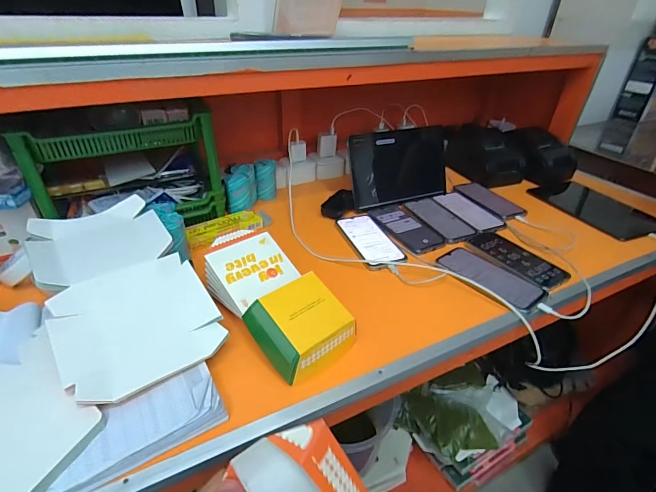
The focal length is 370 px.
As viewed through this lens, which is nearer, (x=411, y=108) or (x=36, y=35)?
(x=36, y=35)

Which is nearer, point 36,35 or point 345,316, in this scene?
point 345,316

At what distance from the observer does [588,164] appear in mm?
1487

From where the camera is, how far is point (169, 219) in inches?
24.33

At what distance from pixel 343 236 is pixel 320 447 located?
0.464 meters

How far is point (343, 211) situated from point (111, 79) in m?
0.467

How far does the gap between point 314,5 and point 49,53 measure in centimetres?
54.1

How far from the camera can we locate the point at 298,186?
3.013 feet

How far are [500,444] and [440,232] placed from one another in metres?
0.632

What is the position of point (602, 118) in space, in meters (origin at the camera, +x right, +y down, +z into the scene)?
(1.170, -0.541, 1.589)

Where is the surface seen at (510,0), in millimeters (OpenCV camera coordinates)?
(531, -714, 1085)

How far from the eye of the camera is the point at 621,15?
4.893 ft

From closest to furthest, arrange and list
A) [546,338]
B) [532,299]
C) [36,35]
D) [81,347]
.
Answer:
[81,347], [532,299], [36,35], [546,338]

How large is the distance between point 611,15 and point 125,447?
2.110 meters

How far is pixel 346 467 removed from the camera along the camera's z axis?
0.313 meters

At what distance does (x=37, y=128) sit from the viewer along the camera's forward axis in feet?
1.841

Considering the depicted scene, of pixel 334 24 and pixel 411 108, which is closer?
pixel 334 24

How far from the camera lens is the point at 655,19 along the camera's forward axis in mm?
1422

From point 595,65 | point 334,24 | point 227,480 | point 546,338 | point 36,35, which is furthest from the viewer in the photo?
point 546,338

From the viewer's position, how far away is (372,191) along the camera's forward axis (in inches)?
32.55

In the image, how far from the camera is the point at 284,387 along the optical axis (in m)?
0.464

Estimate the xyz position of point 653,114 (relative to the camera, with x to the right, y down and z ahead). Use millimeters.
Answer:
(1268, -512, 1456)

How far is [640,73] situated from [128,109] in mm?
1817
